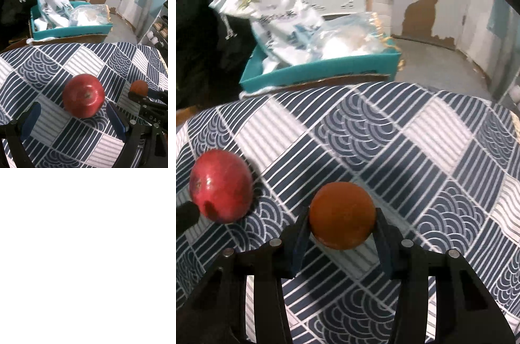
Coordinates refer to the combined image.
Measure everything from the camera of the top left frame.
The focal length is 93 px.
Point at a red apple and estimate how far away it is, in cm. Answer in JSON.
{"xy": [83, 95], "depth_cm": 12.4}
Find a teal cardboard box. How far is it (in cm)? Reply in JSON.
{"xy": [70, 32], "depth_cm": 31.5}
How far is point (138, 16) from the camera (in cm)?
97.0
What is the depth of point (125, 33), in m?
1.029
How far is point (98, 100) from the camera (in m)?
0.128
